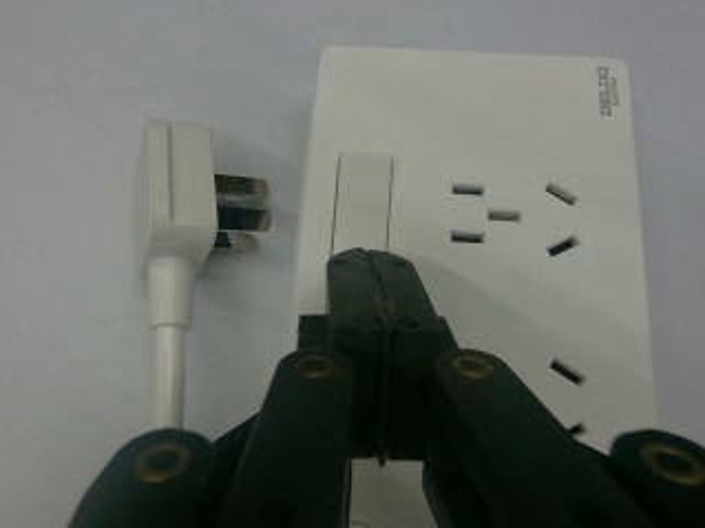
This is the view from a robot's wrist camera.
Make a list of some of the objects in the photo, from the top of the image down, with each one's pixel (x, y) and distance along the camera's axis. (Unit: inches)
white power strip: [509, 182]; 4.7 in
white power plug: [180, 213]; 4.4 in

